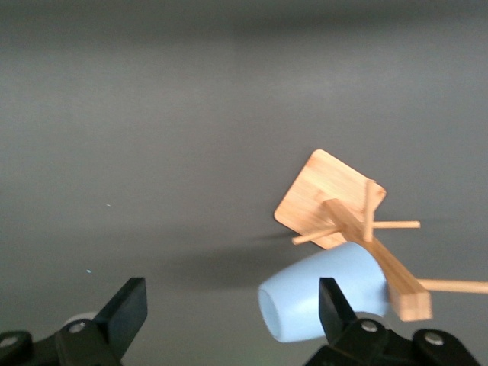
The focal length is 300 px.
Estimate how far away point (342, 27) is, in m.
0.521
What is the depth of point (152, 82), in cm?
55.4
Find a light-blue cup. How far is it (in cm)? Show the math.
Position in the image: (288, 295)
Edge pixels: (261, 314), (383, 273)
Span in the image = √((383 - 261)² + (314 - 273)²) = 129 px
Actual span ≈ 12.3 cm
Distance from the camera = focal length · actual span / span in the image = 300 · 12.3 / 129 = 28.6 cm
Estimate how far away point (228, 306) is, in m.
0.623
